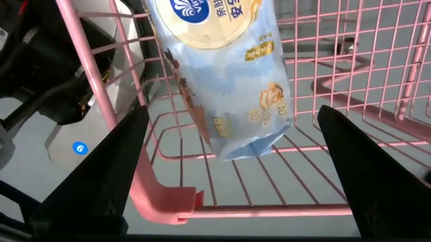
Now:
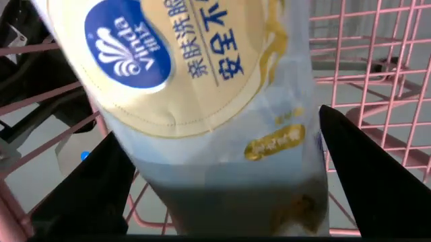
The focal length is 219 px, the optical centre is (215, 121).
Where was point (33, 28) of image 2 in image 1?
[13, 22]
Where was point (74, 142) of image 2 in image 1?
[64, 134]
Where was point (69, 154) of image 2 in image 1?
[60, 147]
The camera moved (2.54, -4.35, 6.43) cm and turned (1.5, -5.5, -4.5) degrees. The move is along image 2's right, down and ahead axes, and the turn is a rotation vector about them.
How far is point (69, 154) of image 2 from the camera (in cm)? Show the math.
Same point in image 1: (60, 147)
Lens distortion: small
Without the rotation = (60, 147) rotated by (-1.5, 5.5, 4.5) degrees = (88, 140)
Parallax in x = 88 - 69 = 19 px
Pixels from centre = 88 - 215 = -127 px
Depth = (focal length * move right - pixels from centre * move ahead) / parallax = (219 * 2.54 - (-127) * 6.43) / 19 = (556.26 - (-816.61)) / 19 = 1372.87 / 19 = 72.3 cm
